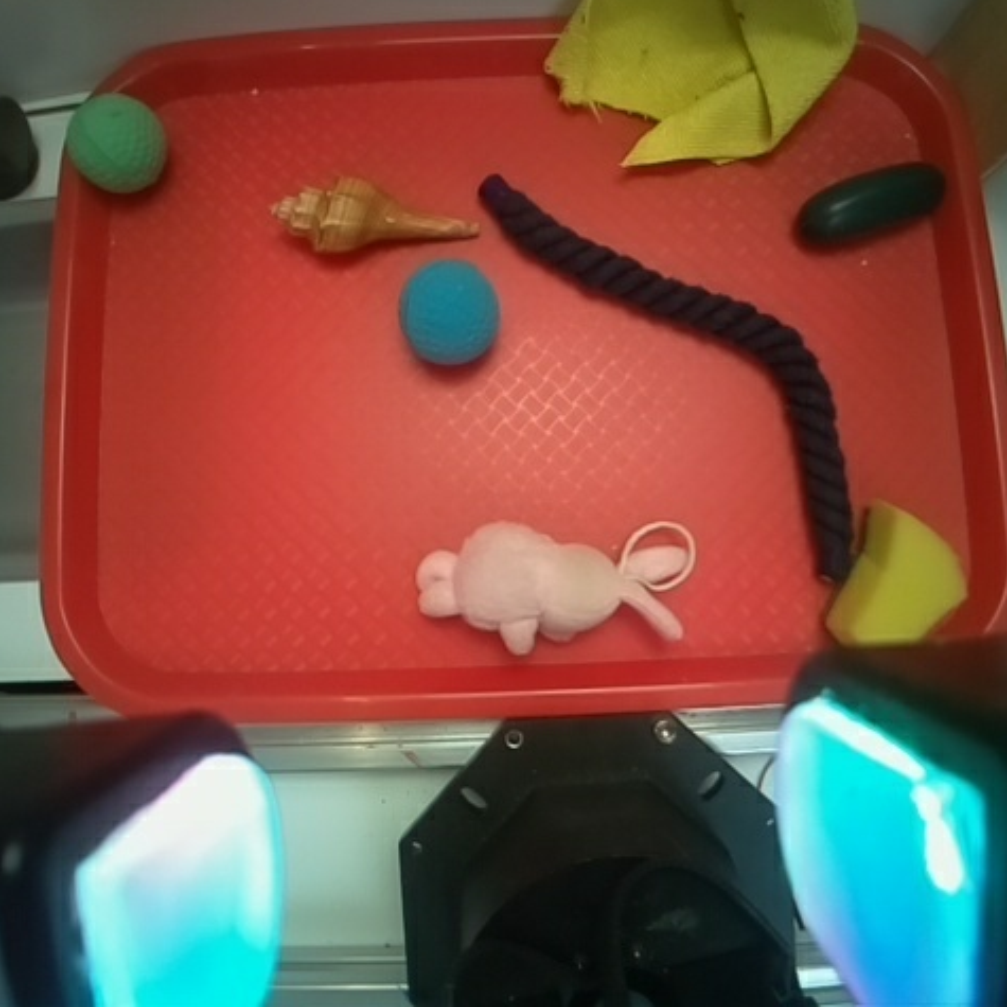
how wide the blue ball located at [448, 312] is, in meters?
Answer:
about 0.040m
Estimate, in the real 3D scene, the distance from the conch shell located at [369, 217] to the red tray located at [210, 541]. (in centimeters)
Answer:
about 15.0cm
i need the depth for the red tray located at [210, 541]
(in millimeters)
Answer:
about 291mm
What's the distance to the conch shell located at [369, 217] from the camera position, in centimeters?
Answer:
about 28.5cm
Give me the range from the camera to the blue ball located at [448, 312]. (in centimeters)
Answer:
about 27.6cm
